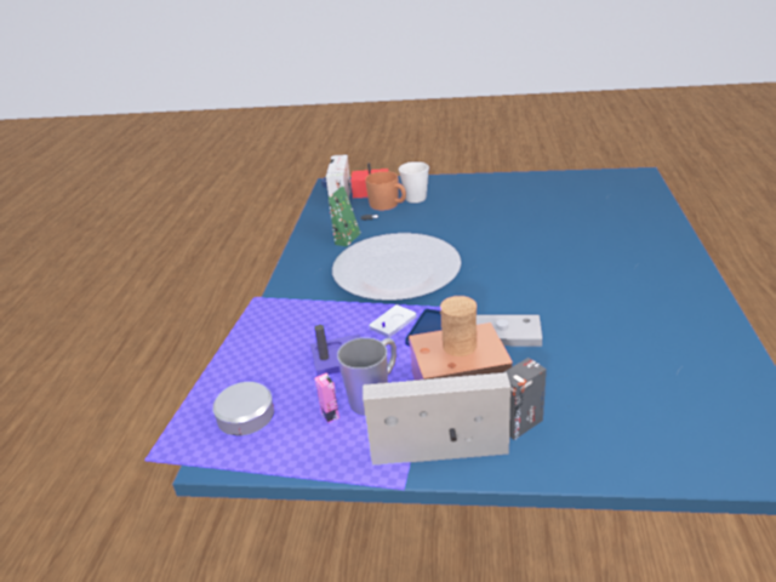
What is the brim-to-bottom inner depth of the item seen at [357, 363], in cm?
8.8 cm
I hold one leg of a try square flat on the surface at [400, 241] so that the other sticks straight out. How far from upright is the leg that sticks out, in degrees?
15 degrees
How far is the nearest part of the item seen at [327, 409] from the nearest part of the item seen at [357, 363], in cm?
1.7 cm
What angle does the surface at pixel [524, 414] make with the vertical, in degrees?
0 degrees
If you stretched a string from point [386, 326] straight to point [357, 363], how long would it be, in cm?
15.7 cm
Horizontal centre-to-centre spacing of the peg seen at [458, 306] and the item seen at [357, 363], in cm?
14.3 cm
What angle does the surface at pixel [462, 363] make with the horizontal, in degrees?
1 degree
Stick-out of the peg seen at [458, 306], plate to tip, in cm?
7.0 cm
